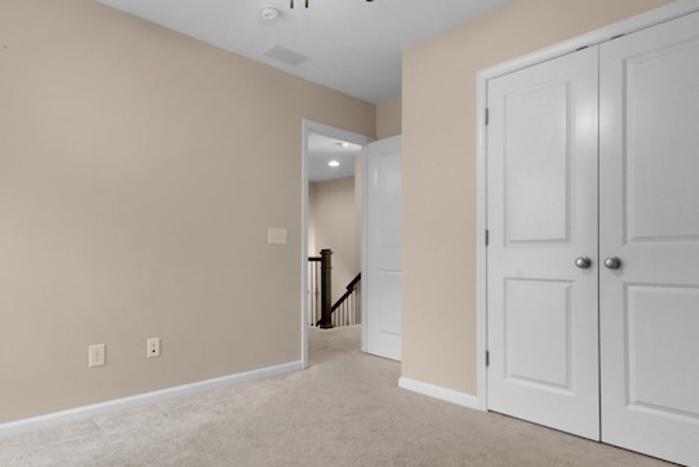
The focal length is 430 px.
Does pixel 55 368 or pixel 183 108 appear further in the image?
pixel 183 108

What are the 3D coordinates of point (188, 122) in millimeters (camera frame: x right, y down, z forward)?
(-1146, -788, 3054)

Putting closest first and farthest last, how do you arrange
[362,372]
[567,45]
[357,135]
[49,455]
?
[49,455] → [567,45] → [362,372] → [357,135]

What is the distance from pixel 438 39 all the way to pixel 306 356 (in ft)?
8.87

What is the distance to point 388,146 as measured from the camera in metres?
4.14

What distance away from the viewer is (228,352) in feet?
10.5

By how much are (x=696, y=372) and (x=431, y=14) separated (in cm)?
243

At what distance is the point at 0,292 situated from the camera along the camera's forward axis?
88.5 inches

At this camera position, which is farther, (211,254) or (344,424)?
(211,254)

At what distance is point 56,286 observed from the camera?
2.43m

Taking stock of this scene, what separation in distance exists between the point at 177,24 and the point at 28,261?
1.78 meters

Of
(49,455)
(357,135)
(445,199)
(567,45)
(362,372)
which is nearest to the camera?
(49,455)

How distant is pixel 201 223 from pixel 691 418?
300 centimetres

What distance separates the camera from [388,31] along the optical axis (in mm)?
3010

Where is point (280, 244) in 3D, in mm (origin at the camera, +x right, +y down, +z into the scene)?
(-582, 96, 3575)

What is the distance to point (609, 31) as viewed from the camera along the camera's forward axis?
88.9 inches

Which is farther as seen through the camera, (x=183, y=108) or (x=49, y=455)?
(x=183, y=108)

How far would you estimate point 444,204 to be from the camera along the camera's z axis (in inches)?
117

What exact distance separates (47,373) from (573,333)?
293 cm

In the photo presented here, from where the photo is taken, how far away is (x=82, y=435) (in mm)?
2260

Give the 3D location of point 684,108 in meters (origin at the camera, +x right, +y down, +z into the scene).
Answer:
(1.54, -0.57, 2.00)

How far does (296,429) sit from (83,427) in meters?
1.21

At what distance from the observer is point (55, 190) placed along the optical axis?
8.04 ft
